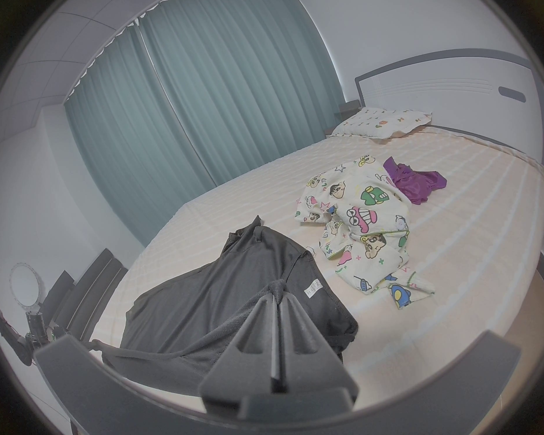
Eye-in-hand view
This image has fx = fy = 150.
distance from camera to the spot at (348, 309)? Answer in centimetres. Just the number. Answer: 18.9
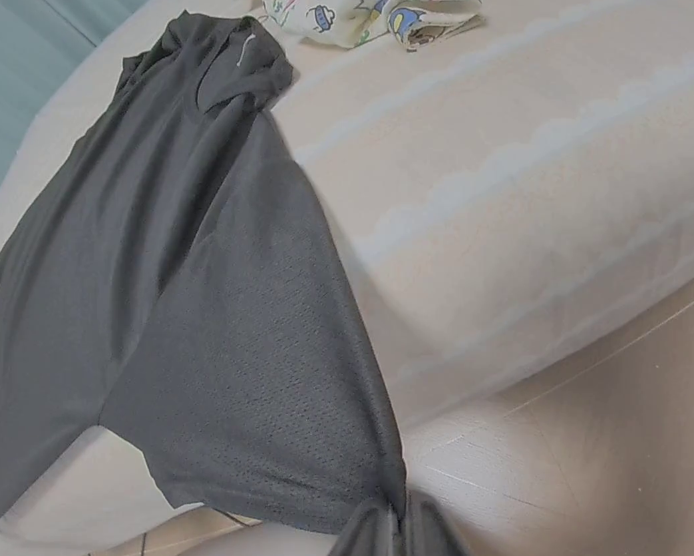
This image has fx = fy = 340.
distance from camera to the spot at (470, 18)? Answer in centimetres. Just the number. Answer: 18.3
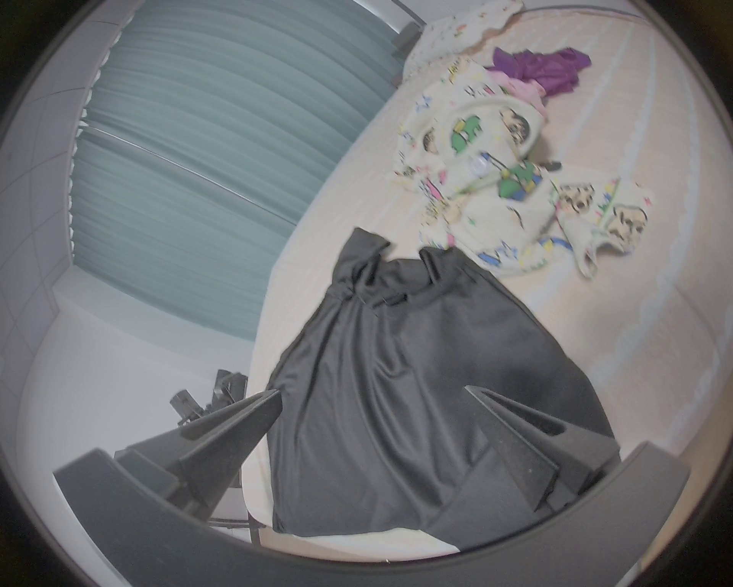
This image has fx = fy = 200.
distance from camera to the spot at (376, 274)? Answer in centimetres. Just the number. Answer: 29.5
